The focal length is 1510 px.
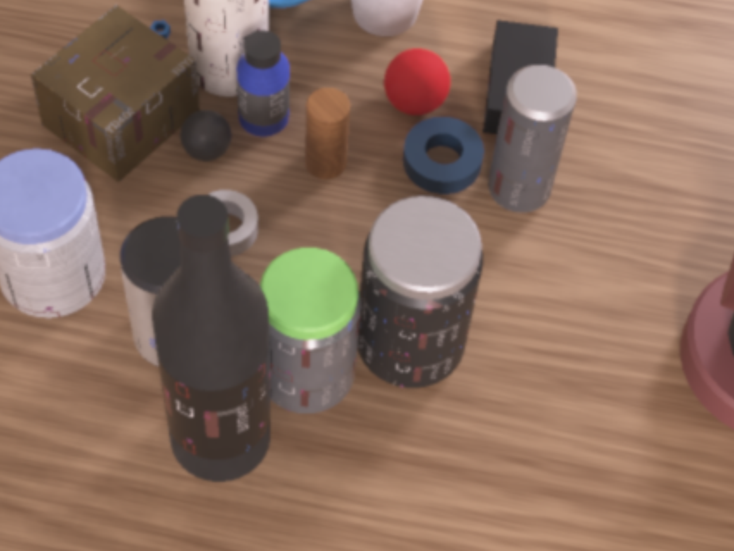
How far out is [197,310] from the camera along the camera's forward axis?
0.933 meters

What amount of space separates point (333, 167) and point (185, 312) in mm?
341

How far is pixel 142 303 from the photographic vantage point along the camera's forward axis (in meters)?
1.082

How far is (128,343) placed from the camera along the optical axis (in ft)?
3.847

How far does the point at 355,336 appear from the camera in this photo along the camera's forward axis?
3.569 ft

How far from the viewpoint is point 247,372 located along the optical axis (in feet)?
3.234

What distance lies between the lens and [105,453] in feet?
3.686

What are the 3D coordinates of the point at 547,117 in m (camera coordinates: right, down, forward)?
(0.135, -0.119, 1.141)

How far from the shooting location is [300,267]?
3.491 feet

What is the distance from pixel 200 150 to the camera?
1.236 meters

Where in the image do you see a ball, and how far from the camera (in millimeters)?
(205, 135), 1231 millimeters

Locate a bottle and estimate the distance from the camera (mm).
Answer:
[262, 85], 1223 mm

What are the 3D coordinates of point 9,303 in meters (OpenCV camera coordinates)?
(-0.282, 0.022, 1.186)
